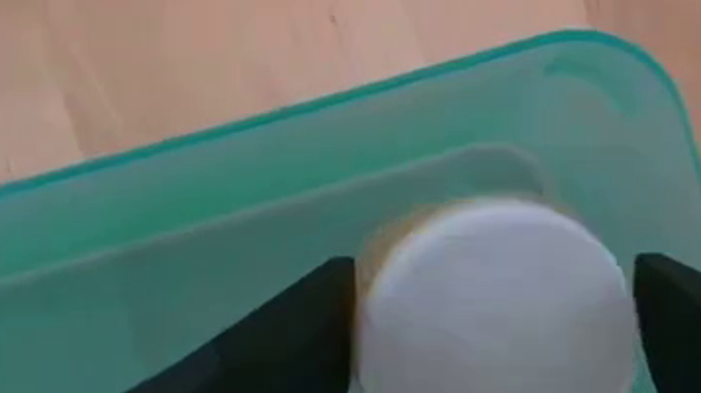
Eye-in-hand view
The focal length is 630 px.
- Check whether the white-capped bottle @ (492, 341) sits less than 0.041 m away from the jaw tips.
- Yes.
